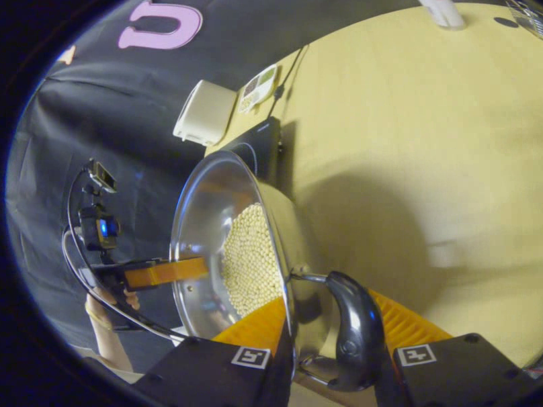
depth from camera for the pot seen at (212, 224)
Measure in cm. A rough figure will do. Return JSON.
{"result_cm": 30}
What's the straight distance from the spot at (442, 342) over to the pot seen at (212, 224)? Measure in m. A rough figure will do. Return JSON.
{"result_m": 0.29}
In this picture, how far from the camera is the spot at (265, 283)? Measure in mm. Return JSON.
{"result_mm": 216}
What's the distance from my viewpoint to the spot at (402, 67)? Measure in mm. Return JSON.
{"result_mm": 226}
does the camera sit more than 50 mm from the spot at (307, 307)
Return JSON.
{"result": true}
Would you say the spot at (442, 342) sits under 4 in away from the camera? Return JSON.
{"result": true}
